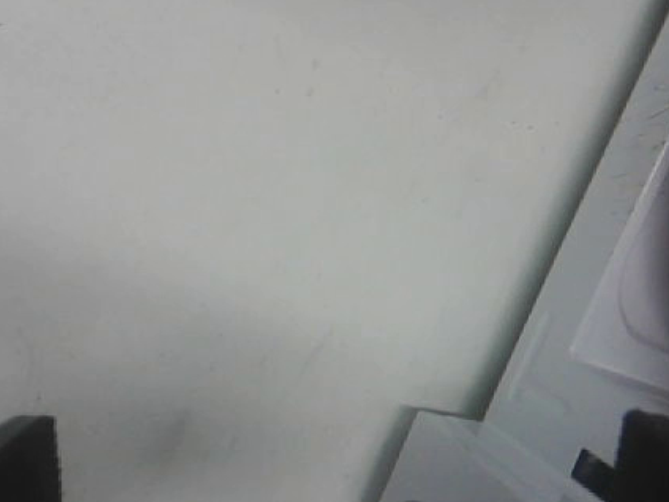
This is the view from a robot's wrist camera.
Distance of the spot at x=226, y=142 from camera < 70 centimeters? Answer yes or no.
Yes
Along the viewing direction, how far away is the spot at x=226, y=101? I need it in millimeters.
Roughly 276 millimeters
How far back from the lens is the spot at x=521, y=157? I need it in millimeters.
Roughly 335 millimeters
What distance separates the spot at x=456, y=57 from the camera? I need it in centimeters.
Roughly 31.1 centimeters
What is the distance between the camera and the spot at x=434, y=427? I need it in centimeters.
Roughly 32.8 centimeters
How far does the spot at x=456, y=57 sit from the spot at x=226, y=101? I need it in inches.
Roughly 3.7 inches
